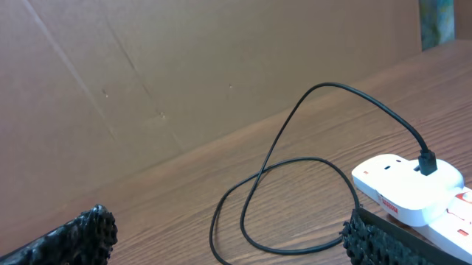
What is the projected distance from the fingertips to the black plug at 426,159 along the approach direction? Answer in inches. 4.8 in.
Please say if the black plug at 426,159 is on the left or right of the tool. Right.
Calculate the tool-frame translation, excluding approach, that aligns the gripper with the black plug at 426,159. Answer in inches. Right: 7.1 in, down: 1.8 in.
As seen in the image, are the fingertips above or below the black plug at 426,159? Below.
